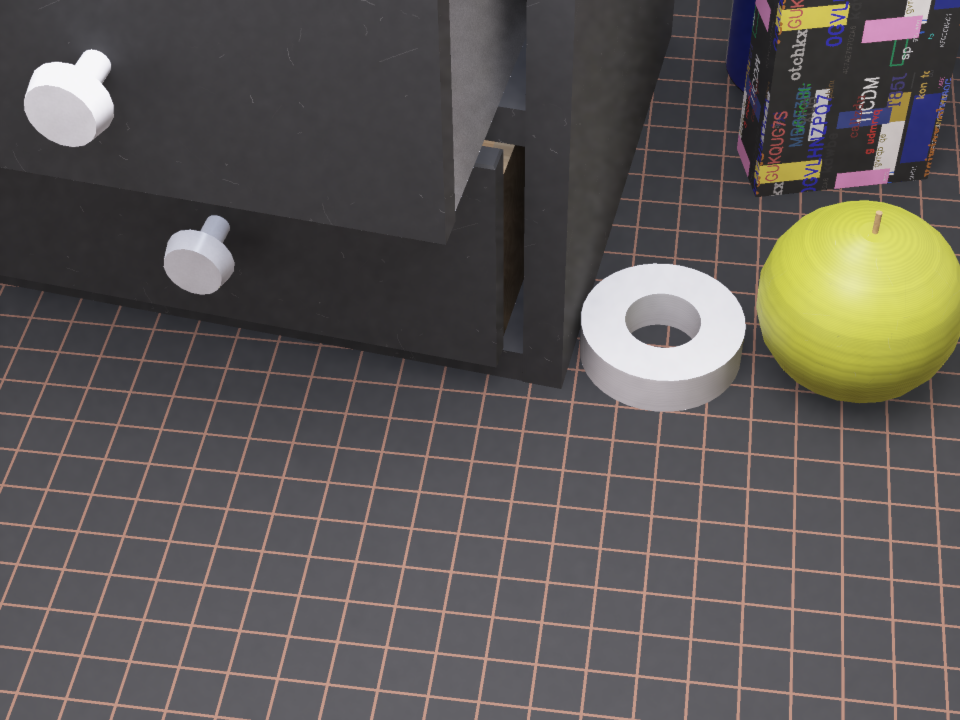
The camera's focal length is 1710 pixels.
Which is closer: the spot at pixel x=21, y=239, the spot at pixel x=409, y=218?
The spot at pixel x=409, y=218.

What's the range from the camera to the spot at pixel x=489, y=313 (meters)? No need to be exact.
About 0.68 m.

Please tell me the depth of the spot at pixel x=410, y=422 as seen from the camera. Answer in meters. No need to be exact.
About 0.71 m.

